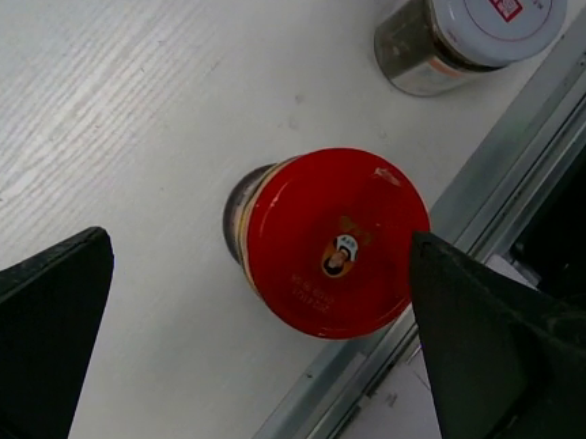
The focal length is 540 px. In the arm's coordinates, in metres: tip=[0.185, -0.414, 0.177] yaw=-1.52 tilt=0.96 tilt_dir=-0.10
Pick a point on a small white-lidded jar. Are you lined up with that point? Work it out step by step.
Small white-lidded jar: pixel (491, 6)
Spot straight below the gripper: (244, 237)
Error right in the image ≈ 0.113 m
Error up in the image ≈ 0.099 m
Image right, in the arm's axes = (cos(yaw), sin(yaw)) = (cos(-1.52), sin(-1.52)) = (0.051, -0.999)
Image up, in the arm's axes = (-sin(yaw), cos(yaw)) = (0.999, 0.051)
Move = error right · image right + error up · image up = 0.113 · (0.051, -0.999) + 0.099 · (0.999, 0.051) = (0.105, -0.108) m
Goal = tip + move = (0.185, -0.414) + (0.105, -0.108) = (0.290, -0.522) m
Length of the move = √(0.105² + (-0.108)²) = 0.151 m
Lined up (within 0.02 m)? 0.151 ≥ 0.02, so no
